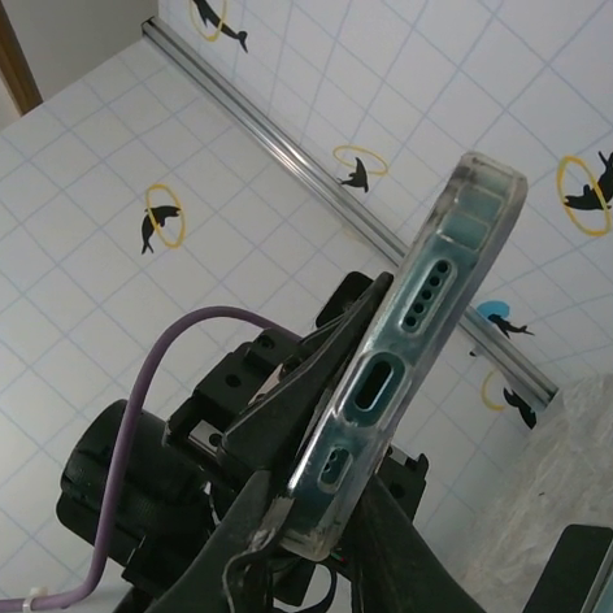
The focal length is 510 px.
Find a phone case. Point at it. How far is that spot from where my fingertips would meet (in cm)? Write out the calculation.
Where the fingertips would meet: pixel (315, 498), depth ≈ 9.5 cm
Phone case: pixel (465, 230), depth ≈ 6.8 cm
Ahead = object depth − fingertip depth = 6.8 − 9.5 = -2.7 cm
Right of the fingertips ≈ 2.0 cm
Down from the fingertips ≈ -4.6 cm
Total distance = √(ahead² + right² + down²) = √((-2.7)² + 2.0² + (-4.6)²) = 5.7 cm
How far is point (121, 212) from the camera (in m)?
0.812
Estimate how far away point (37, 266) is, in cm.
76.3
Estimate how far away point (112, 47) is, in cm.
222.2
